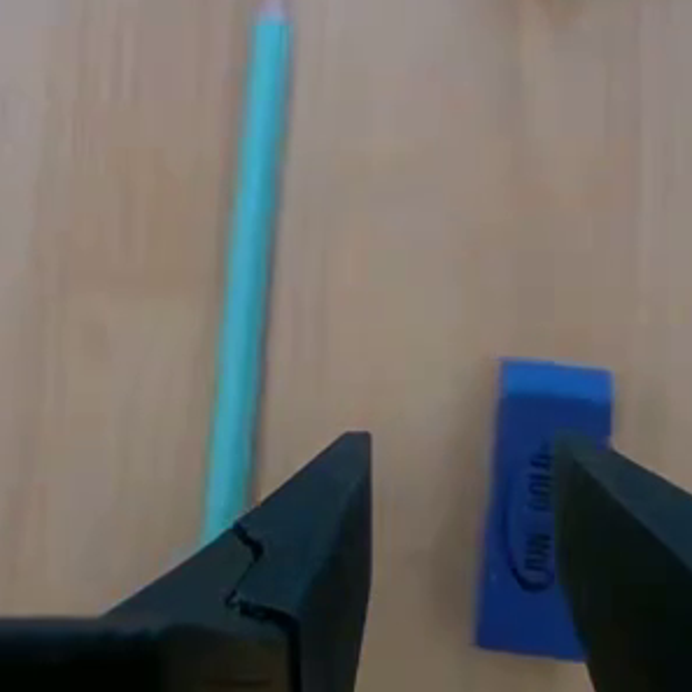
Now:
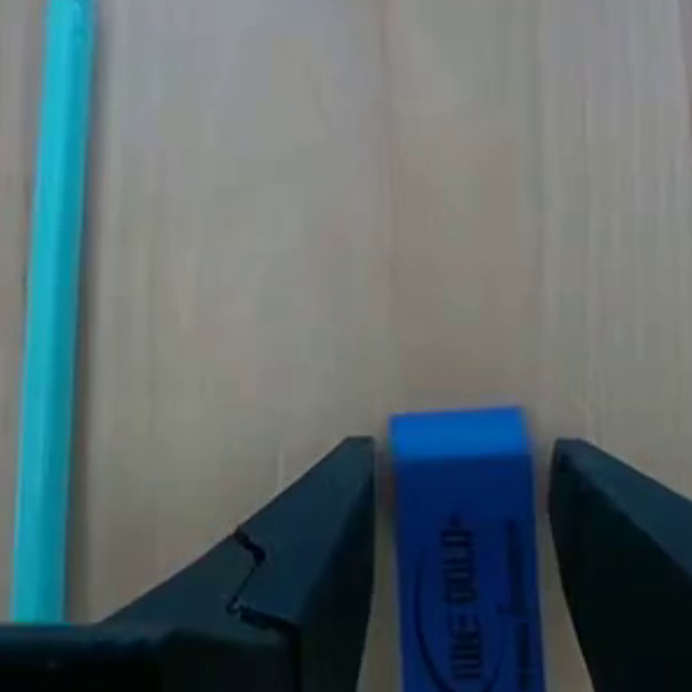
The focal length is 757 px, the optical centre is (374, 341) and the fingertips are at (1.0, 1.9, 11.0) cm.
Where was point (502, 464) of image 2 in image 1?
[588, 408]
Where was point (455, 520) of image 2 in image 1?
[544, 446]
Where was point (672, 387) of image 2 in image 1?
out of view
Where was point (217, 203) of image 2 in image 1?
[375, 189]
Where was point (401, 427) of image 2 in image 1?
[509, 369]
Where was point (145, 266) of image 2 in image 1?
[316, 237]
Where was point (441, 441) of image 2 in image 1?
[540, 383]
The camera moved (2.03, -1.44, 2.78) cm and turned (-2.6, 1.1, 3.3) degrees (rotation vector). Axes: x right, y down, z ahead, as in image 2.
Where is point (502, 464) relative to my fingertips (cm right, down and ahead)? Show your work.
In image 1: (588, 408)
Lens distortion: small
With the camera's turn undone = (588, 408) rotated by (2.6, -1.1, -3.3) degrees = (574, 361)
Disparity in y = 361 - 464 = -103 px
Pixels from centre = 361 - 341 = 20 px
Depth = (focal length · move down - pixels from centre · move ahead) / disparity = (757 · (-1.44) - 20 · 2.78) / (-103) = (-1090.08 - 55.6) / (-103) = -1145.68 / (-103) = 11.1 cm
Right of the camera = (x - centre x) · depth / focal length = (502 - 374) · 11.1 / 757 = 1.9 cm
Down from the camera = (y - centre y) · depth / focal length = (464 - 341) · 11.1 / 757 = 1.8 cm
Offset = (right, down, depth) - fingertips = (1.9, 1.8, 11.1) - (1.0, 1.9, 11.0) = (0.9, -0.1, 0.1) cm
Is that point where the fingertips would close? yes
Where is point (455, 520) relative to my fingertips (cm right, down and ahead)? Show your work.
In image 1: (544, 446)
Lens distortion: small
With the camera's turn undone = (544, 446) rotated by (2.6, -1.1, -3.3) degrees = (533, 401)
Disparity in y = 401 - 520 = -119 px
Pixels from centre = 401 - 341 = 60 px
Depth = (focal length · move down - pixels from centre · move ahead) / disparity = (757 · (-1.44) - 60 · 2.78) / (-119) = (-1090.08 - 166.8) / (-119) = -1256.88 / (-119) = 10.6 cm
Right of the camera = (x - centre x) · depth / focal length = (455 - 374) · 10.6 / 757 = 1.1 cm
Down from the camera = (y - centre y) · depth / focal length = (520 - 341) · 10.6 / 757 = 2.5 cm
Offset = (right, down, depth) - fingertips = (1.1, 2.5, 10.6) - (1.0, 1.9, 11.0) = (0.1, 0.6, -0.4) cm
Is that point where the fingertips would close? yes
